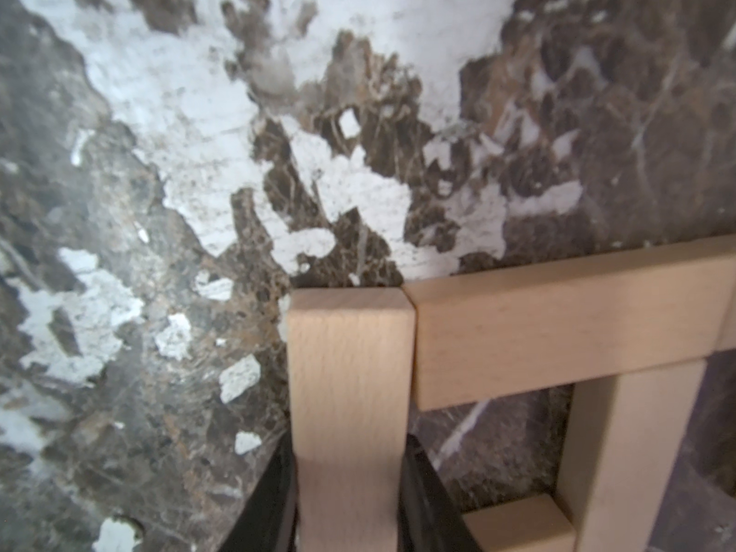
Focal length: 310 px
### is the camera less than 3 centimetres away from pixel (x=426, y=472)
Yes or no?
No

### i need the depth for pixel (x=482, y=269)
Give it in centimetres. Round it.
The depth is 9 centimetres.

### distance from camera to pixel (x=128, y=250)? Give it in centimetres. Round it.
Its depth is about 7 centimetres.

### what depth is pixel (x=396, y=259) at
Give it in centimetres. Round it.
Its depth is about 8 centimetres.

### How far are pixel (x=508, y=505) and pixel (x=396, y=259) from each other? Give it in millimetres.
Approximately 105 millimetres.

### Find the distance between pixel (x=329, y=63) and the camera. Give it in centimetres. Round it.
Roughly 7 centimetres.

